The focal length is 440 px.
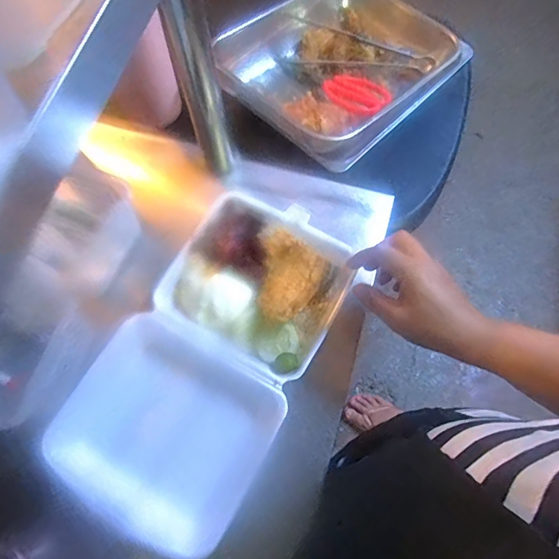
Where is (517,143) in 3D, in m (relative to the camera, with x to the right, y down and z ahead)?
(0.804, -0.458, 1.501)

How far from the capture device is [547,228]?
4.612ft

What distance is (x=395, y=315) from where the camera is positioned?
40.0 centimetres

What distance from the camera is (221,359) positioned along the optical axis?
0.458m

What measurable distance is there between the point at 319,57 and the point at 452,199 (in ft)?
2.851

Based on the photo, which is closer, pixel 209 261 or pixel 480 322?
pixel 480 322

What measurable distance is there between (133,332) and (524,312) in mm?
1196

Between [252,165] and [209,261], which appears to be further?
[252,165]

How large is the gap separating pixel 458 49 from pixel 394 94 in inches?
4.45

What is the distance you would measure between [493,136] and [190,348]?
4.722ft

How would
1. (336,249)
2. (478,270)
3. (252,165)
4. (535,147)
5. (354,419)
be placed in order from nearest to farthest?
(336,249), (252,165), (354,419), (478,270), (535,147)

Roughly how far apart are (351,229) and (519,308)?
3.235ft

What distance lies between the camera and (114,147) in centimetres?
58.7

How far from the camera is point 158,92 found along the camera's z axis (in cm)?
62.4

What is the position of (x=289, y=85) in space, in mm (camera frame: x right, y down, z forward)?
(15, -298, 685)

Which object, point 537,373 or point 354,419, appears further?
point 354,419

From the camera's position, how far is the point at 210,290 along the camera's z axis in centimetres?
46.1

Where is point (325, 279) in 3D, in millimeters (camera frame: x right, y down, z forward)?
(50, 0, 482)

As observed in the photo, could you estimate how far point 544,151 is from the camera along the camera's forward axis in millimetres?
1476

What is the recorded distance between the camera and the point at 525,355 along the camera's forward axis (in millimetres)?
361

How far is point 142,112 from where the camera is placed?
645mm

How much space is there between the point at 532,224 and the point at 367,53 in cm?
97.6

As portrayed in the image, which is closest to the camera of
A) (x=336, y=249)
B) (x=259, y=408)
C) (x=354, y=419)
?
(x=259, y=408)
